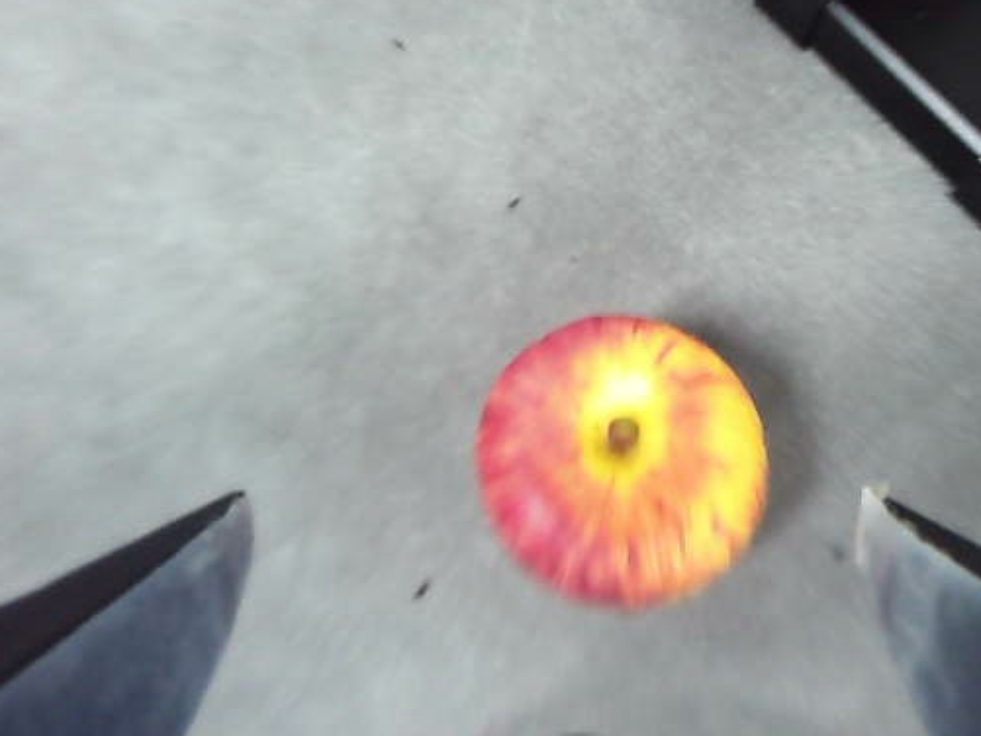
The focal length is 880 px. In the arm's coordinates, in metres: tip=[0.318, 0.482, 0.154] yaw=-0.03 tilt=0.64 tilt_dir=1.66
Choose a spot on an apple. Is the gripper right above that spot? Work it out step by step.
Apple: pixel (625, 459)
Going straight down, the gripper lands at: (590, 537)
Gap right in the image ≈ 0.008 m
Gap up in the image ≈ 0.017 m
Image right, in the arm's axes = (cos(yaw), sin(yaw)) = (cos(-0.03), sin(-0.03)) = (1.000, -0.030)
Image up, in the arm's axes = (-sin(yaw), cos(yaw)) = (0.030, 1.000)
Move = gap right × image right + gap up × image up = 0.008 × (1.000, -0.030) + 0.017 × (0.030, 1.000) = (0.009, 0.017) m
New position = tip + move = (0.318, 0.482) + (0.009, 0.017) = (0.327, 0.499) m
Distance to move = √(0.009² + 0.017²) = 0.019 m
Lined up (within 0.02 m)? 0.019 < 0.02, so yes
